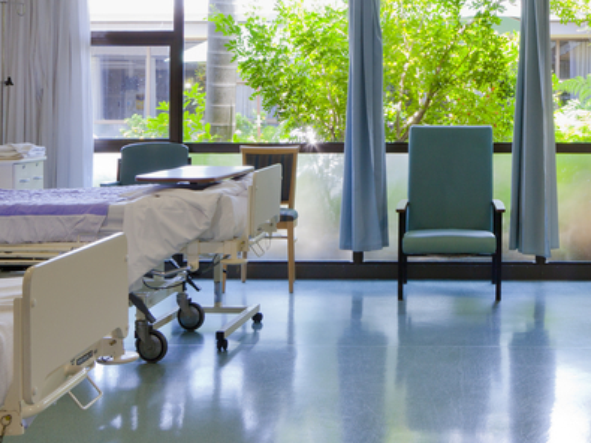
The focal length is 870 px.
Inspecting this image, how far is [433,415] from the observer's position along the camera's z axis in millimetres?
3307

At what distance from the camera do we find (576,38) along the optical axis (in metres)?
5.73

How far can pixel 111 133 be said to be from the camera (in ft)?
20.7

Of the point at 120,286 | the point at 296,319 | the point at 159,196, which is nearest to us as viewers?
the point at 120,286

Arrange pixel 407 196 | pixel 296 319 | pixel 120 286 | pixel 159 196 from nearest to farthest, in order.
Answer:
pixel 120 286 → pixel 159 196 → pixel 296 319 → pixel 407 196

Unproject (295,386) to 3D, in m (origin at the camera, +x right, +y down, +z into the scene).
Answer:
(0.01, 0.67, 3.70)

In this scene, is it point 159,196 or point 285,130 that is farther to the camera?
point 285,130

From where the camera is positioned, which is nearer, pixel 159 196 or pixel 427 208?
pixel 159 196

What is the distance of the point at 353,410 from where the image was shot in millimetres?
3392

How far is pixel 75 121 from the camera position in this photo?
592 cm

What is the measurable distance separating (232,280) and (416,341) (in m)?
2.00

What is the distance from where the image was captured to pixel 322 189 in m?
6.11

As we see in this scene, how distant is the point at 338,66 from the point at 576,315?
239 centimetres

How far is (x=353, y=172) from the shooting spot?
225 inches

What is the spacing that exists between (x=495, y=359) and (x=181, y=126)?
10.0 ft

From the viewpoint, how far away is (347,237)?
5.77 meters

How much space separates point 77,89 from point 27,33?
1.70ft

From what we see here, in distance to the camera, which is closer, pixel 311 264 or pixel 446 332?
pixel 446 332

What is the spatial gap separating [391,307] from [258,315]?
0.80 metres

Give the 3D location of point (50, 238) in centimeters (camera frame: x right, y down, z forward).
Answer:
(-106, 6, 402)

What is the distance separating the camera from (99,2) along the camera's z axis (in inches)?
245

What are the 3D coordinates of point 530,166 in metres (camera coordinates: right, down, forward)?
(1.52, -0.35, 5.47)

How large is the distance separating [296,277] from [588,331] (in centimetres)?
217
